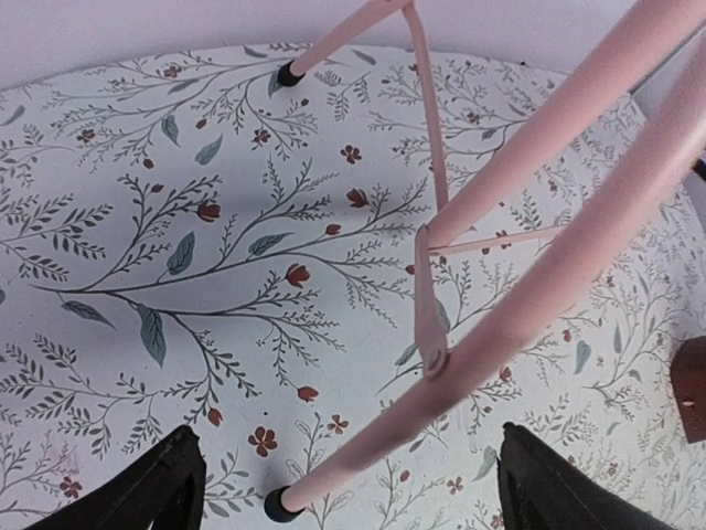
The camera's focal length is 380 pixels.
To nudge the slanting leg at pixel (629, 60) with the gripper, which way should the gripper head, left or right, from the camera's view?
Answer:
right
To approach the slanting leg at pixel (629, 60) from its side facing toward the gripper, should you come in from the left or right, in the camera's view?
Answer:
left
